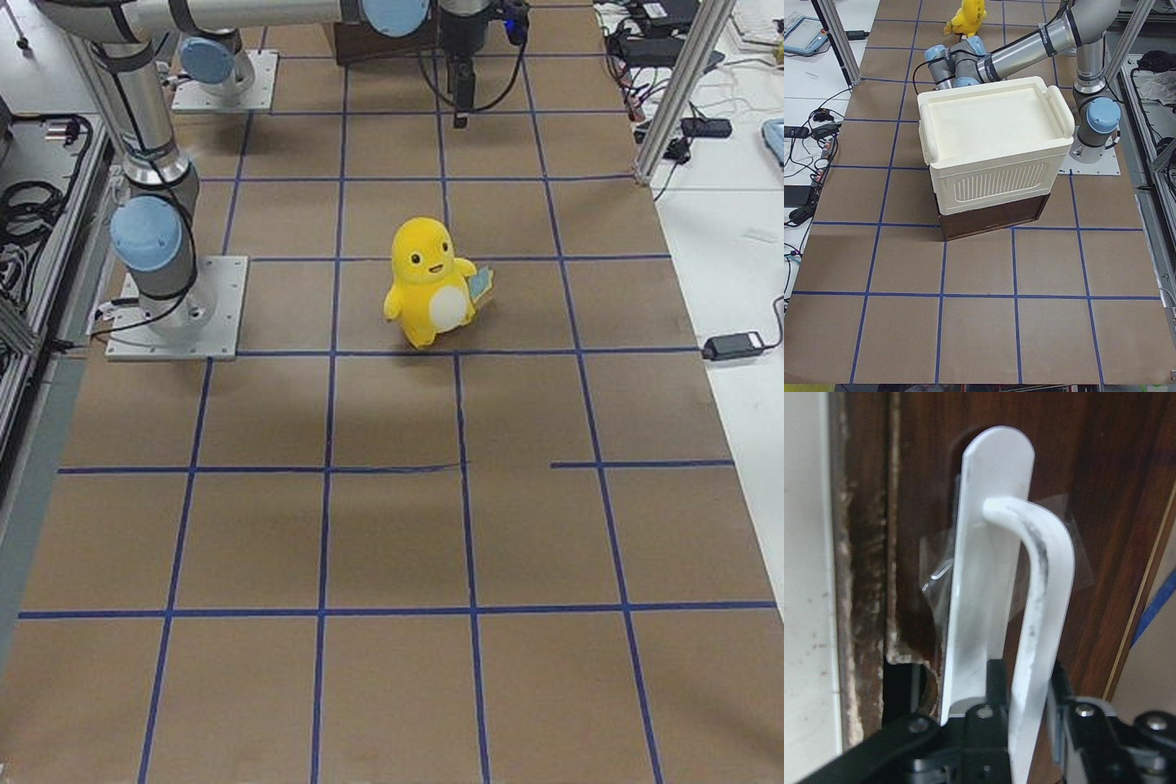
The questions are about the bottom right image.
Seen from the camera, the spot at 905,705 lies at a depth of 15.4 centimeters.
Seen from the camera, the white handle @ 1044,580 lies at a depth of 10.9 centimeters.
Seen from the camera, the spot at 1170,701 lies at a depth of 26.0 centimeters.
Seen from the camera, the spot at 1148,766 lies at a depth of 9.8 centimeters.
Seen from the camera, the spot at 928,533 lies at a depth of 11.7 centimeters.
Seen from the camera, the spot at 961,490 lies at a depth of 11.7 centimeters.
